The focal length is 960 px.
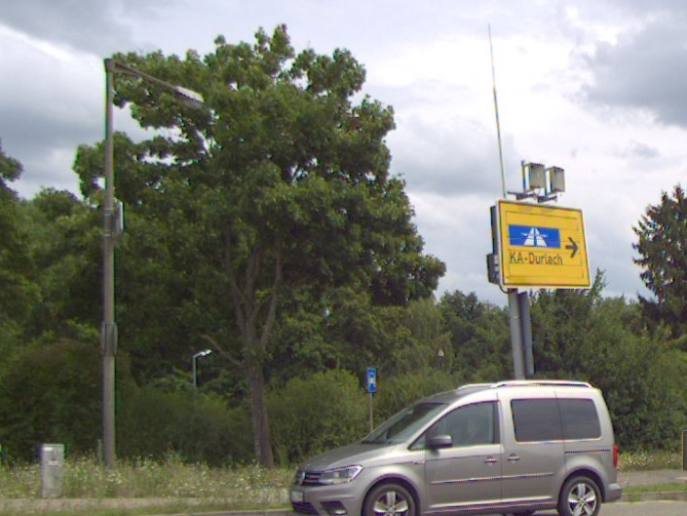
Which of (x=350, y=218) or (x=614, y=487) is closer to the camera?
(x=614, y=487)

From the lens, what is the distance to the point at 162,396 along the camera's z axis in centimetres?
3045

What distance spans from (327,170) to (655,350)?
486 inches

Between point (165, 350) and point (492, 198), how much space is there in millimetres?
31183

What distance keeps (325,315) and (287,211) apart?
15493mm

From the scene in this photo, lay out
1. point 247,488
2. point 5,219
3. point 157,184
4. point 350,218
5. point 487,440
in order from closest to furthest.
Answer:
point 487,440 < point 247,488 < point 350,218 < point 157,184 < point 5,219

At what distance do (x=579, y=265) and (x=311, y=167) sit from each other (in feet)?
30.6

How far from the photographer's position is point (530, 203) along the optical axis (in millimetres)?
16419

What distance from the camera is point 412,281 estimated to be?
2825cm

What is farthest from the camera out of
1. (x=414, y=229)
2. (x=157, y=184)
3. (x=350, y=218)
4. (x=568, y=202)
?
(x=414, y=229)

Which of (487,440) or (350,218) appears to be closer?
(487,440)

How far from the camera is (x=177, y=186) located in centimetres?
2739

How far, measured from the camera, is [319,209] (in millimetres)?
25525

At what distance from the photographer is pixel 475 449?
11.6 meters

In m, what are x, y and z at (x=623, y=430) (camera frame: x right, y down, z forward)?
(3.73, 2.19, 12.35)

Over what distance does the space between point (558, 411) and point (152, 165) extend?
59.2ft

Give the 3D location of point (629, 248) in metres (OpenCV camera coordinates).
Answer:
(19.51, -0.82, 64.10)

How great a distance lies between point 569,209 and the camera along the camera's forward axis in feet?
55.9

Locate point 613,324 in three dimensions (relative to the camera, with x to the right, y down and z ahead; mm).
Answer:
(9095, 2051, 31457)

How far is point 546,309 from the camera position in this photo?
1195 inches

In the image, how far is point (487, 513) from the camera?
12.2 meters

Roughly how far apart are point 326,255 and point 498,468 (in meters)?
16.7

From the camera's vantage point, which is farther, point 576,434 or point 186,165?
point 186,165
